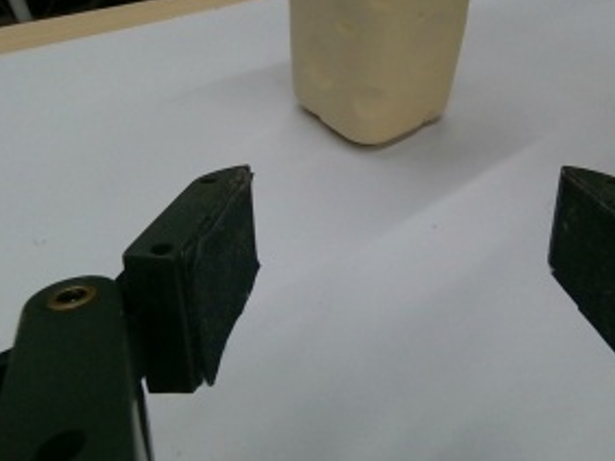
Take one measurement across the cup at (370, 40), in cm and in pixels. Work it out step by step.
Physical size ≈ 9.8 cm
Edge pixels: (291, 40), (461, 40)
Size in the image = 461 - 291 = 170 px
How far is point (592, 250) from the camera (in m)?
0.091
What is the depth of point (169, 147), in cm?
27.5
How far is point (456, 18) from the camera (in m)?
0.259
